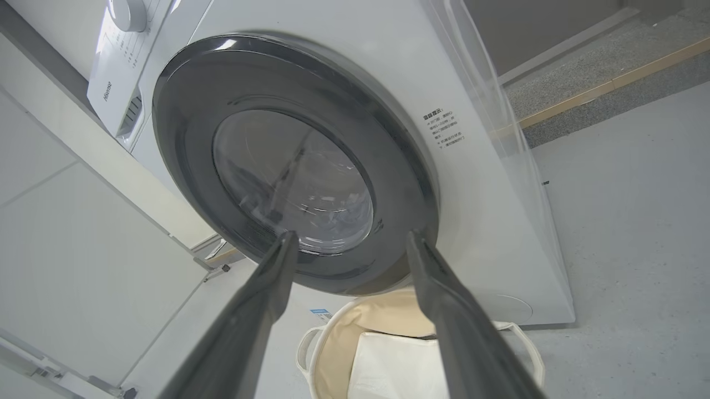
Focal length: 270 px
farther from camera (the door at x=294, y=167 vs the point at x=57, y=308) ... The point at x=57, y=308
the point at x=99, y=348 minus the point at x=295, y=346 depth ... 286 mm
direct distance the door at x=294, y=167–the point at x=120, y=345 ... 1524 mm
